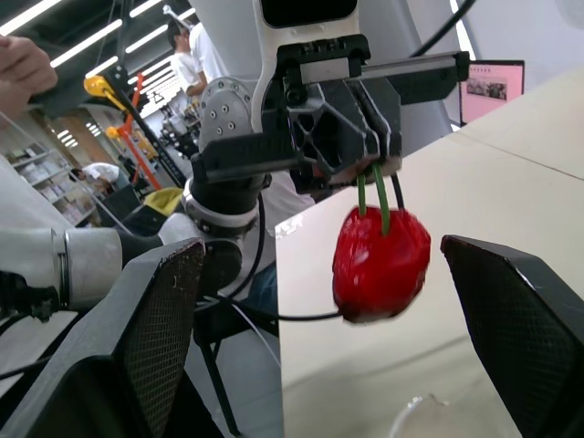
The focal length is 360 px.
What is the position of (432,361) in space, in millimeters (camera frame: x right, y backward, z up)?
(120, -302, -121)

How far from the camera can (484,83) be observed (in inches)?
37.07

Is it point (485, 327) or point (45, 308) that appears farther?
point (45, 308)

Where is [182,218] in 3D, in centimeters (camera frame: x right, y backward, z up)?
(-9.8, -31.9, 0.2)

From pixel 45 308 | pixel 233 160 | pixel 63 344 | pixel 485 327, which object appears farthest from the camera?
pixel 45 308

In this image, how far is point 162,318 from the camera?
71 mm

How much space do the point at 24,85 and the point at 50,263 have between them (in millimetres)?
351

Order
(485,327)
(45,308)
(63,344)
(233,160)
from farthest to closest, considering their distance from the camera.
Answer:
1. (45,308)
2. (233,160)
3. (485,327)
4. (63,344)

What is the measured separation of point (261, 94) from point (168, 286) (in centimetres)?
11.2

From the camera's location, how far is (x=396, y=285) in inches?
3.55

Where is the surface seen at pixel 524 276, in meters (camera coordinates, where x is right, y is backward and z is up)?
(0.045, -0.068, -0.011)

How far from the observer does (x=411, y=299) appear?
0.305ft

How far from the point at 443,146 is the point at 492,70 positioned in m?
0.412

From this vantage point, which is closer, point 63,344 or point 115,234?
point 63,344

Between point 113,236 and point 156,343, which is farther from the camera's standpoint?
point 113,236

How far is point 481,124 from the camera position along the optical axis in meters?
0.659

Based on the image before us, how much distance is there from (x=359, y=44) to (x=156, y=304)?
12.4cm

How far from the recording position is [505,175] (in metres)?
0.482

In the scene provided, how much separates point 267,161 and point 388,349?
259 millimetres

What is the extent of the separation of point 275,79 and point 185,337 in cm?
11.4

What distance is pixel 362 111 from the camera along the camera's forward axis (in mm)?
92

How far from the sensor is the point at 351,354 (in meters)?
0.357

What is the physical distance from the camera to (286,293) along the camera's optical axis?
519 millimetres
